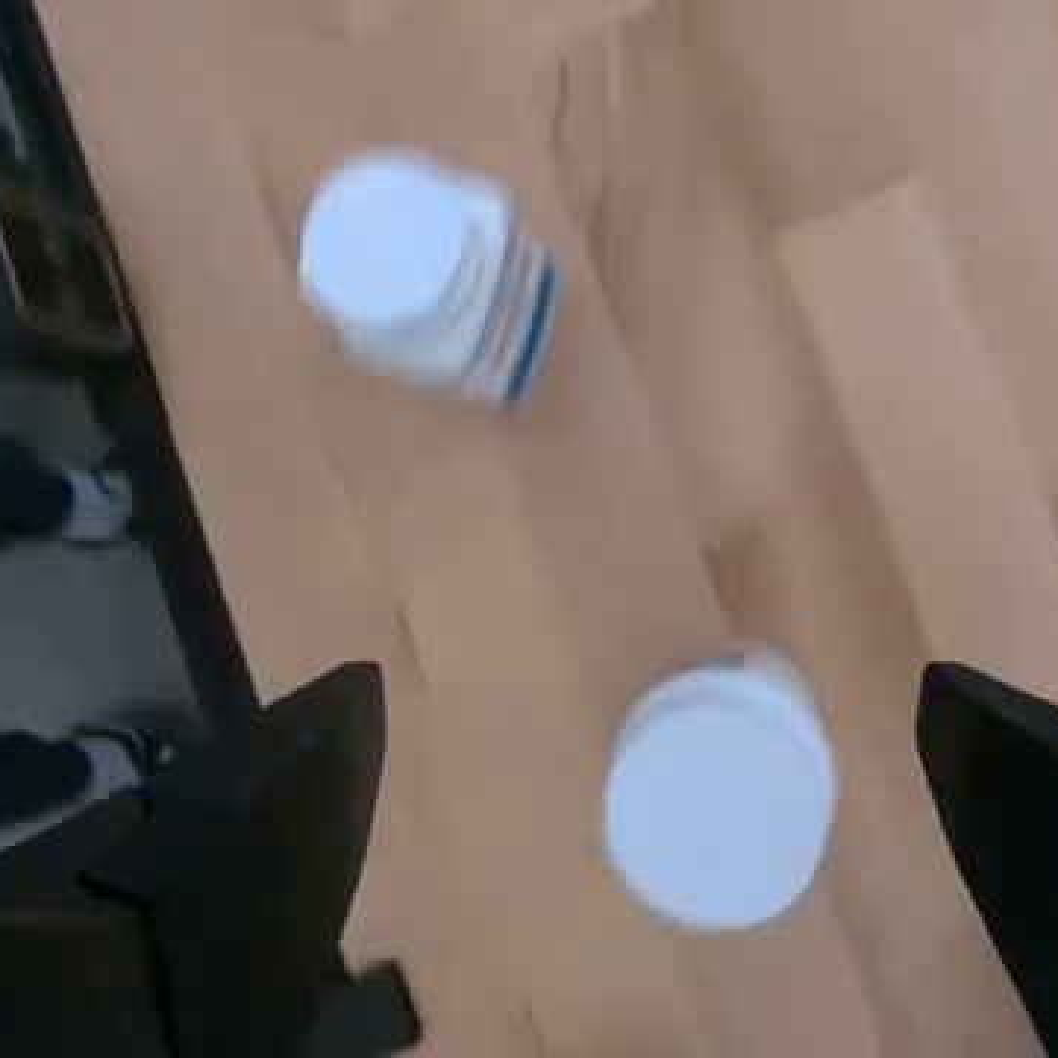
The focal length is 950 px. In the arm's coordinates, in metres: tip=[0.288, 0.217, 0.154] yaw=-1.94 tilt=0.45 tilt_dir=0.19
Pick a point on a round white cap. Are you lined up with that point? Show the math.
Round white cap: pixel (724, 794)
Where the gripper would land: (752, 616)
Gap right in the picture: about 0.000 m
Gap up in the picture: about -0.029 m
Picture right, in the arm's axes = (cos(yaw), sin(yaw)) = (cos(-1.94), sin(-1.94)) = (-0.361, -0.933)
Picture up, in the arm's axes = (-sin(yaw), cos(yaw)) = (0.933, -0.361)
Move = gap right * picture right + gap up * picture up = 0.000 * (-0.361, -0.933) + (-0.029) * (0.933, -0.361) = (-0.027, 0.010) m
Goal = tip + move = (0.288, 0.217) + (-0.027, 0.010) = (0.261, 0.227) m
Length of the move = sqrt((-0.027)^2 + 0.010^2) = 0.029 m
Lined up (within 0.02 m)? 0.029 >= 0.02, so no
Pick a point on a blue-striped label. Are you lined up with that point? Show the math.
Blue-striped label: pixel (518, 318)
Where the gripper would land: (752, 616)
Gap right in the picture: about -0.061 m
Gap up in the picture: about 0.080 m
Picture right, in the arm's axes = (cos(yaw), sin(yaw)) = (cos(-1.94), sin(-1.94)) = (-0.361, -0.933)
Picture up, in the arm's axes = (-sin(yaw), cos(yaw)) = (0.933, -0.361)
Move = gap right * picture right + gap up * picture up = -0.061 * (-0.361, -0.933) + 0.080 * (0.933, -0.361) = (0.097, 0.028) m
Goal = tip + move = (0.288, 0.217) + (0.097, 0.028) = (0.385, 0.245) m
Length of the move = sqrt(0.097^2 + 0.028^2) = 0.101 m
Lined up (within 0.02 m)? 0.101 >= 0.02, so no
